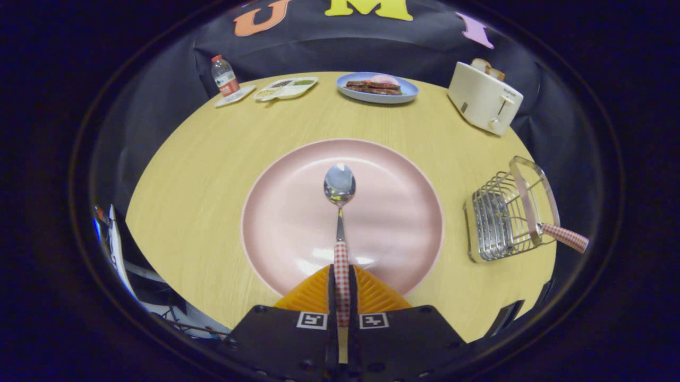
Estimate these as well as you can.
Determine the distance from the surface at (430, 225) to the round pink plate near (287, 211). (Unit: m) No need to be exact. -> Straight line: 0.15 meters.
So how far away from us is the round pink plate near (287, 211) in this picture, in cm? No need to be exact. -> Around 17 centimeters.
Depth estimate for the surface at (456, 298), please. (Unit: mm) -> That's 116 millimeters.
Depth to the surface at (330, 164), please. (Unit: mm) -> Around 204 millimeters.
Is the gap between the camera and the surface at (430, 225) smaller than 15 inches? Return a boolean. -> True
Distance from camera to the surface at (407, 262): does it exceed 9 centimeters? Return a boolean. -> True
